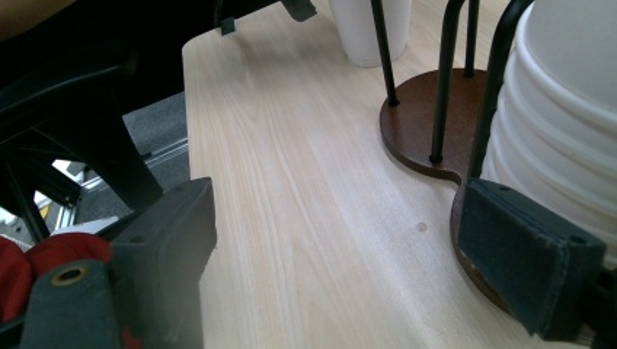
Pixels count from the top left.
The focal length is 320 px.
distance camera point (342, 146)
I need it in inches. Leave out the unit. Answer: 10.1
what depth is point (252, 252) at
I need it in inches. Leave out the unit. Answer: 8.7
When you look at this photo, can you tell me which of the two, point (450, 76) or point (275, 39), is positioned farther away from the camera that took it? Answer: point (275, 39)
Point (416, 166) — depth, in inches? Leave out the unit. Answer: 8.6
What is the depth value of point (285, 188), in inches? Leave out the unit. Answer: 9.7
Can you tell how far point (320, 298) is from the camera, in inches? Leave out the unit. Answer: 7.4
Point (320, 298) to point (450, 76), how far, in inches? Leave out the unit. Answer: 5.6
